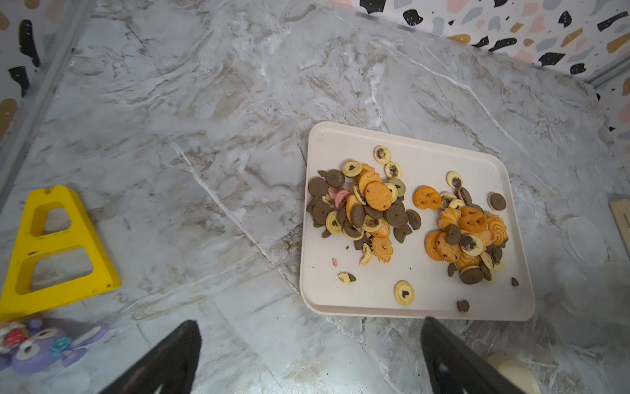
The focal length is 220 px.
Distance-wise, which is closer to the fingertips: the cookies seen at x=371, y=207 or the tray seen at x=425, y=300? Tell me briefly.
The nearer one: the cookies.
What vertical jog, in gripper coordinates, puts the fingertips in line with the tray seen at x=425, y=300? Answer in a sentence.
The up/down offset of the tray seen at x=425, y=300 from the tool axis, in the gripper's own frame, is 173 mm down.
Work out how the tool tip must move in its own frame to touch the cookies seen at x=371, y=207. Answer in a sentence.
It's 88 mm right, 59 mm down and 220 mm forward.
